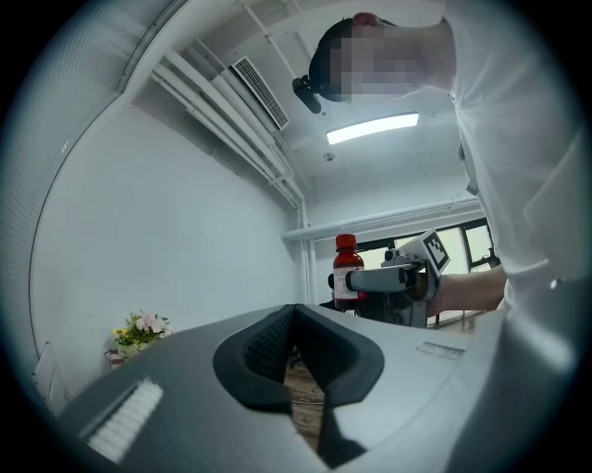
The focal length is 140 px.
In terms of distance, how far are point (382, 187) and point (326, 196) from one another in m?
1.047

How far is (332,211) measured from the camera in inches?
98.13

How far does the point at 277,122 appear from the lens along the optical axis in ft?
3.994

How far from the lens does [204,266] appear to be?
3.712 ft

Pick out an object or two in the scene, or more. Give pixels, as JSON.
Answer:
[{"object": "bottle", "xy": [344, 270]}]

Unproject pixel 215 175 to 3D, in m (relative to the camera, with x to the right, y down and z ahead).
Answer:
(-0.898, -0.675, 1.348)

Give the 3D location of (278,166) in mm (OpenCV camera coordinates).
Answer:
(-232, -927, 1746)

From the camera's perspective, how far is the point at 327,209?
2538 mm

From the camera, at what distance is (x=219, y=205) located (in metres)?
1.381

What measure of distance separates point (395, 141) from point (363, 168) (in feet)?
2.504

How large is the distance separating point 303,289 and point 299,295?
0.911 feet

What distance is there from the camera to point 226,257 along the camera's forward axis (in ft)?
4.502

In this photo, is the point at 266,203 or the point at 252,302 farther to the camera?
the point at 266,203

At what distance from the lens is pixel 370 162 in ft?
7.366

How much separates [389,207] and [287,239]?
1904mm

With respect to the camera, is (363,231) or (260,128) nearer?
(260,128)

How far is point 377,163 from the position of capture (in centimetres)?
223.7

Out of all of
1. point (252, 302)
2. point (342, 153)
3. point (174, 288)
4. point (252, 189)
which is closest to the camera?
point (174, 288)
